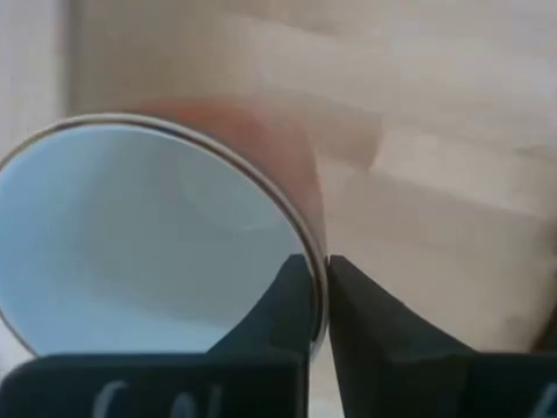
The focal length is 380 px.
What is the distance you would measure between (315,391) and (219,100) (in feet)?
1.053

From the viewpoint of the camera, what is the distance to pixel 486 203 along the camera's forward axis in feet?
0.993

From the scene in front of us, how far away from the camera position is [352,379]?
78mm

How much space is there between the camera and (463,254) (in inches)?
12.66

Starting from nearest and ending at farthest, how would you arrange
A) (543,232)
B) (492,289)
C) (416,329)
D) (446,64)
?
(416,329) → (446,64) → (543,232) → (492,289)

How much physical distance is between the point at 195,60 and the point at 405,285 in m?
0.269

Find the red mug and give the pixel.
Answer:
[139,233]

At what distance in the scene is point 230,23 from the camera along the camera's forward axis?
298mm

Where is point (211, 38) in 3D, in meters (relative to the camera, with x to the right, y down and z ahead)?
(-0.054, -0.137, 0.306)

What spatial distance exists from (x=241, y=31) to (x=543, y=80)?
0.227m

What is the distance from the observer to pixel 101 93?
0.343m

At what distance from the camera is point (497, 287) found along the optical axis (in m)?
0.325

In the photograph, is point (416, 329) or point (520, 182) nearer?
point (416, 329)

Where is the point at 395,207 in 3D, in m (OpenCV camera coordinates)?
(0.100, -0.001, 0.320)

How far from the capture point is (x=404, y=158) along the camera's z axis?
1.000 feet

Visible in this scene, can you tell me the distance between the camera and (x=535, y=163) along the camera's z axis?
284mm

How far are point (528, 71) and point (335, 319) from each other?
0.891 feet

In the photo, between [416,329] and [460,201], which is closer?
[416,329]
